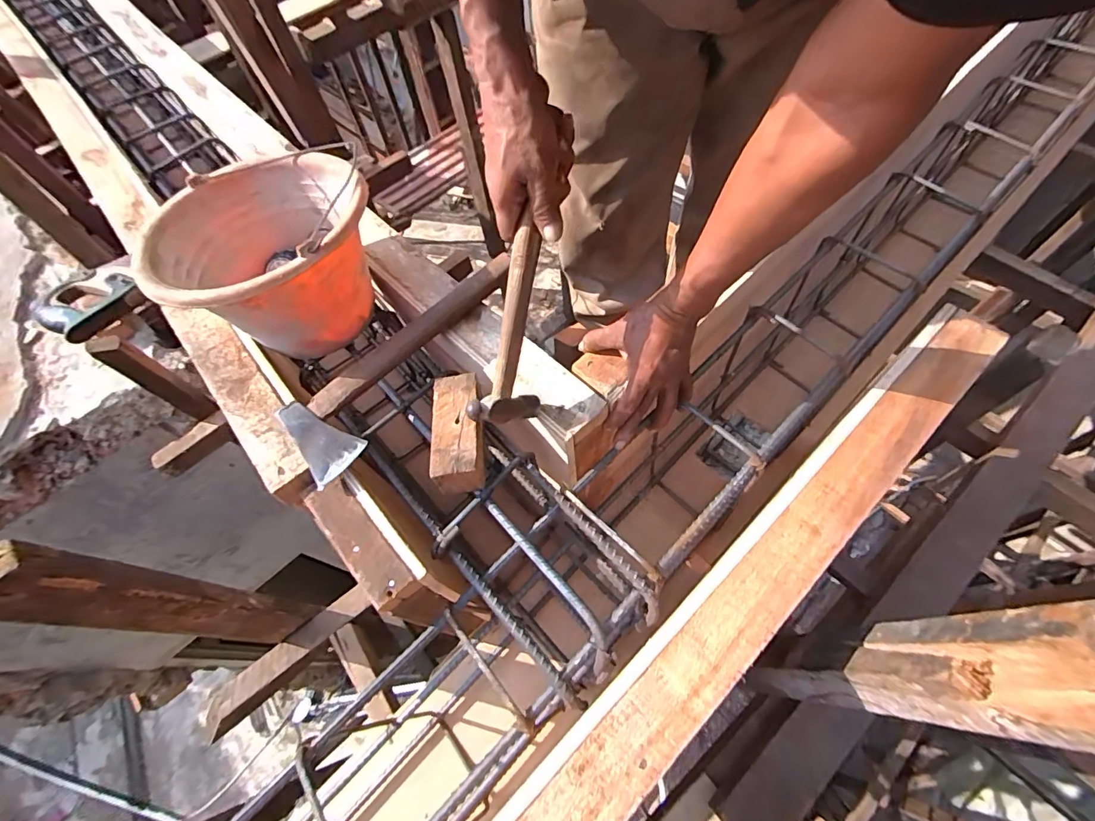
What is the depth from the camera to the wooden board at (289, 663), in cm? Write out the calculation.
Opposite edges: (205, 725), (366, 592)
Physical size parallel to the image plane ≈ 36.5 cm
Apparent size = sqrt((366 - 205)^2 + (725 - 592)^2) = 209 px
Focal length ≈ 470 px
Distance = focal length * physical size / apparent size = 470 * 36.5 / 209 = 82.1 cm
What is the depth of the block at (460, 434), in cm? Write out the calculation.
Opposite edges: (451, 375), (458, 493)
Physical size parallel to the image plane ≈ 13.3 cm
Apparent size = sqrt((458 - 451)^2 + (493 - 375)^2) = 118 px
Distance = focal length * physical size / apparent size = 470 * 13.3 / 118 = 53.0 cm
